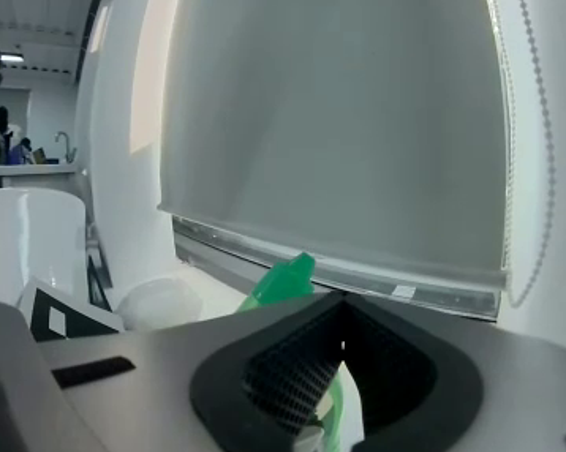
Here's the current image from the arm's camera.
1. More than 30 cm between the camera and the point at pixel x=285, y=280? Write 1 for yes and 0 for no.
0
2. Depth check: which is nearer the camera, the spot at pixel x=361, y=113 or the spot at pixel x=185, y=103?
spot at pixel x=361, y=113
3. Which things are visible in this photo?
The photo shows a grey roller blind, a beaded chain, a window frame, a green object, a tap in the background and part of a grey and black gripper.
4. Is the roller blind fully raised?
No, the roller blind is lowered over most of the window.
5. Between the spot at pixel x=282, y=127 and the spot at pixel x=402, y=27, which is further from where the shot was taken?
spot at pixel x=282, y=127
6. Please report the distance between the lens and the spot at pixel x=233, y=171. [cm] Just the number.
39.8
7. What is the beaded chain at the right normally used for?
Raising and lowering a blind.
